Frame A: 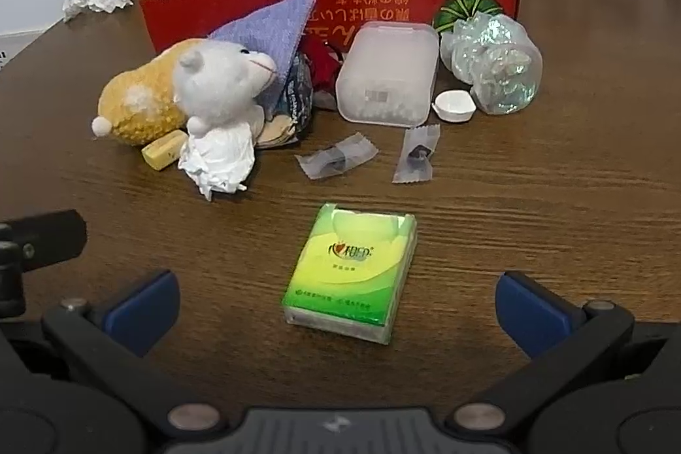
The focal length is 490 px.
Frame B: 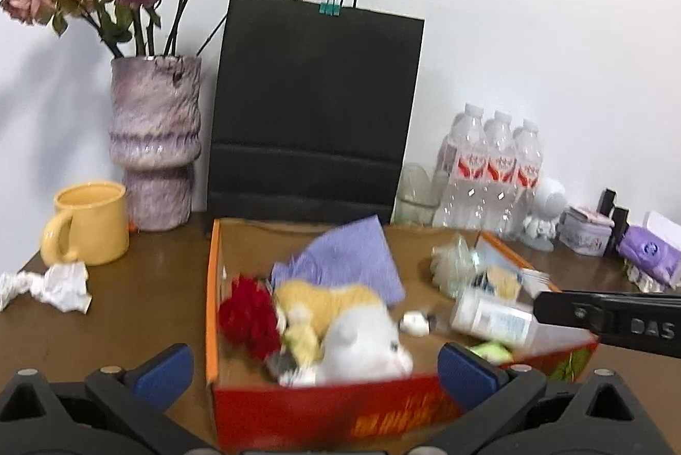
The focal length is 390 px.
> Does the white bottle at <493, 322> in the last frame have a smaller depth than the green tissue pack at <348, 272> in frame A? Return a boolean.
False
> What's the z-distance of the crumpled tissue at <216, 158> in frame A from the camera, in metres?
0.292
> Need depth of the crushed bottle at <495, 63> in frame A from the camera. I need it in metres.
0.318
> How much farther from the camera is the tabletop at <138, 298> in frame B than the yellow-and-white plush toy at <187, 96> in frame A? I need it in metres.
0.090
